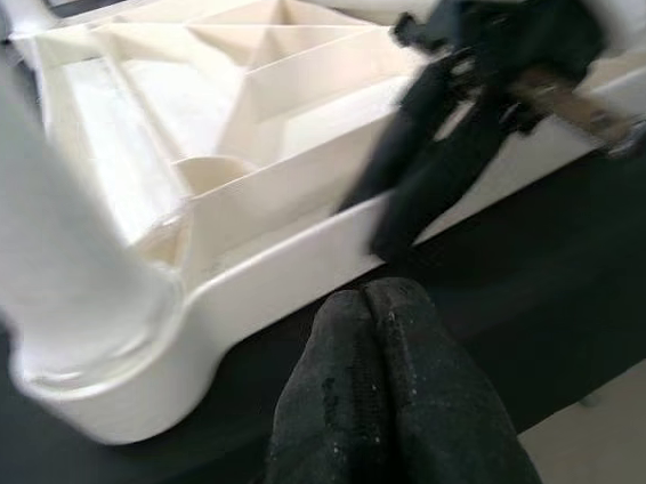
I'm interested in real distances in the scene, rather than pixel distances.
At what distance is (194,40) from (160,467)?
0.343 meters

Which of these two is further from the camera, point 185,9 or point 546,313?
point 185,9

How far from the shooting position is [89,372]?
15.0 centimetres

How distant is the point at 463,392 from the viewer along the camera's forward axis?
6.0 centimetres

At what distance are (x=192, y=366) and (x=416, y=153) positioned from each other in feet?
0.392

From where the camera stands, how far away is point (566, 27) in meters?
0.144

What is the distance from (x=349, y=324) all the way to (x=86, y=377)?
114mm

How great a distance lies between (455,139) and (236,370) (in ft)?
0.396

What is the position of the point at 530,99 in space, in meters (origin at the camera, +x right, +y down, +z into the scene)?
(0.070, -0.048, 0.155)

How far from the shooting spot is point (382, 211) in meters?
0.184

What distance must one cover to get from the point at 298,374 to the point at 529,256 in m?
0.158

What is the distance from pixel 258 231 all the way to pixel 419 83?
9.8cm

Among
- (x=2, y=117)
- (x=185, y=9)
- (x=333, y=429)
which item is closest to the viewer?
(x=333, y=429)

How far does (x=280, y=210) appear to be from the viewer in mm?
222

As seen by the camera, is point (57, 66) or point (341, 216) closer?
point (341, 216)

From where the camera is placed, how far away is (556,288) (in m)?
0.186

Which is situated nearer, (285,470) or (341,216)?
(285,470)

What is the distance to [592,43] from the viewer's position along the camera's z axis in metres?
0.149

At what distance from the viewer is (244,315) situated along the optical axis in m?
0.185

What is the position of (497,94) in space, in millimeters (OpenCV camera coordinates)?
(59, -51, 157)

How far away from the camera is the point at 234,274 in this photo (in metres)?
0.170

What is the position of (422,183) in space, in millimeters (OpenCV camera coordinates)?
(37, -22, 172)

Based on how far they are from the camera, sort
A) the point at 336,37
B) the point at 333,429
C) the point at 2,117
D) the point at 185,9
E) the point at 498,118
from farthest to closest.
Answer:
1. the point at 185,9
2. the point at 336,37
3. the point at 498,118
4. the point at 2,117
5. the point at 333,429
